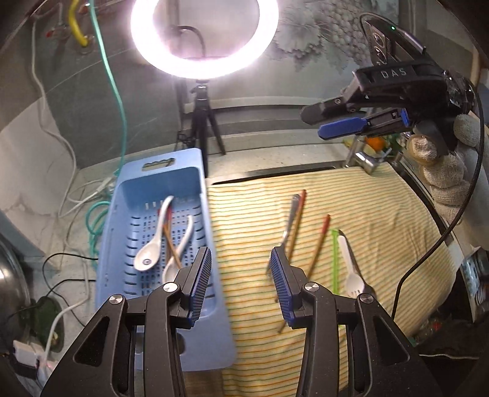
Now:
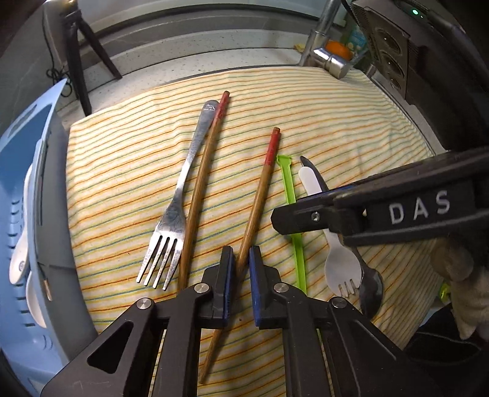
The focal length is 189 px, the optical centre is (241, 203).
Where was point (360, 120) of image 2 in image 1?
[377, 206]
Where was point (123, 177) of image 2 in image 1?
[253, 228]
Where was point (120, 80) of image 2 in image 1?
[225, 155]
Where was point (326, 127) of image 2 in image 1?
[355, 213]
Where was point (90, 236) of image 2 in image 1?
[232, 253]
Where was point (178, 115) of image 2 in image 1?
[279, 200]
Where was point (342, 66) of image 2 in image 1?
[372, 165]
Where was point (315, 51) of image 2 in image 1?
[356, 154]
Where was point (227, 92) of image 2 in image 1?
[304, 190]
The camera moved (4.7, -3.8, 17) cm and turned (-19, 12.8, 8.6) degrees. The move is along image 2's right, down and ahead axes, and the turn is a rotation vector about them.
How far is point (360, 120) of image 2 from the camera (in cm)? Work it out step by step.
In image 1: (377, 206)
Lens distortion: too large to triangulate
Depth: about 20.1 cm
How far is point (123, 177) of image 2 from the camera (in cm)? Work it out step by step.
In image 1: (253, 228)
Lens distortion: too large to triangulate
Depth: about 13.4 cm
